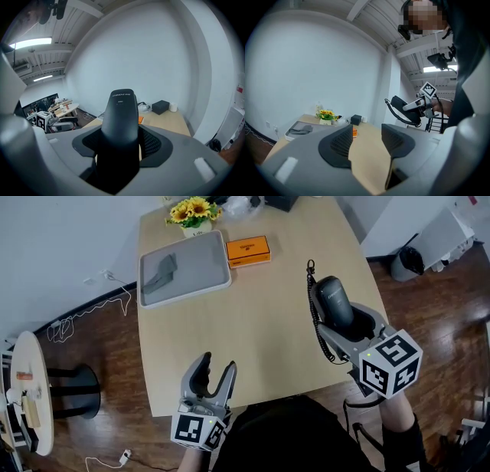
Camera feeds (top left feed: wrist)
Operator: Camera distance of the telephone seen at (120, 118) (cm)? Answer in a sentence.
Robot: The distance between the lens and the telephone seen at (120, 118) is 9.6 cm.
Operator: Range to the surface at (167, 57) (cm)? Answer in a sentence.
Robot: The camera sees the surface at (167, 57) at a depth of 54.6 cm.
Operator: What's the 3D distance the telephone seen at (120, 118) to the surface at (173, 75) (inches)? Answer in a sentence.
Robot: Taking depth into account, the telephone seen at (120, 118) and the surface at (173, 75) are 35.2 in apart.
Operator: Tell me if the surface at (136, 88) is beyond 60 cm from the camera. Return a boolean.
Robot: true
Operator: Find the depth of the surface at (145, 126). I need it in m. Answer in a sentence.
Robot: The range from the camera to the surface at (145, 126) is 0.093 m.
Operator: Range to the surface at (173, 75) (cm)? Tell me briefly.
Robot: The depth of the surface at (173, 75) is 58.0 cm.
